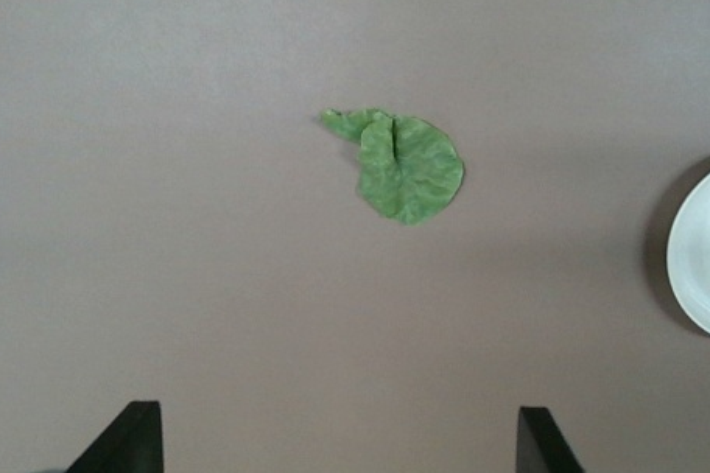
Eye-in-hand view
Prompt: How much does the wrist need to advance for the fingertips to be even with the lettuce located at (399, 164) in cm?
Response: 43.6

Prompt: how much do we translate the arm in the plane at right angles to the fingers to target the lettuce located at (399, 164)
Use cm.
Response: 3.0 right, 6.8 up

